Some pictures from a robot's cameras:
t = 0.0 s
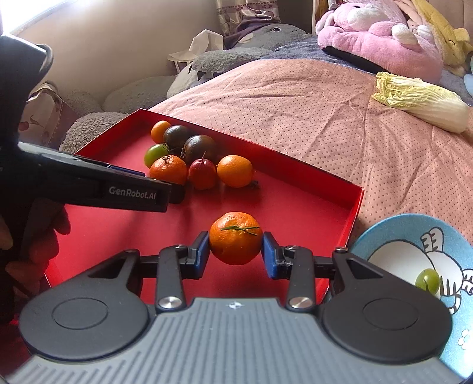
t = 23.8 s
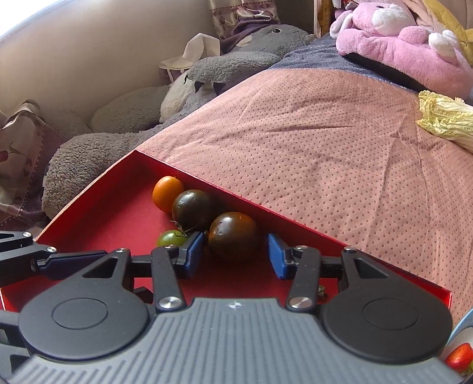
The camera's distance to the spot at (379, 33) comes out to 33 centimetres.
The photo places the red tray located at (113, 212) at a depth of 21 centimetres.
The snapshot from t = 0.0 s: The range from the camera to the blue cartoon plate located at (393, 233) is 16 centimetres.
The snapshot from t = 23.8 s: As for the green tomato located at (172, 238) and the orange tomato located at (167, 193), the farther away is the orange tomato.
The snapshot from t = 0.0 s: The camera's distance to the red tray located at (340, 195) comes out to 20 centimetres.
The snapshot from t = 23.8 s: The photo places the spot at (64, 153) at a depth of 51 centimetres.
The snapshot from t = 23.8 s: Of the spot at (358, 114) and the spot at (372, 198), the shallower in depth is the spot at (372, 198).
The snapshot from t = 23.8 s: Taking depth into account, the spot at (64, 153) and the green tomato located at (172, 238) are 62 centimetres apart.
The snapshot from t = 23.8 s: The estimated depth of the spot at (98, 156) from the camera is 58 centimetres.
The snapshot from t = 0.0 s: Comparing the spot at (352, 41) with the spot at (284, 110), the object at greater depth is the spot at (352, 41).
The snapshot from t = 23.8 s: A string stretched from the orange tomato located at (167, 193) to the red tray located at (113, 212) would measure 8 centimetres.
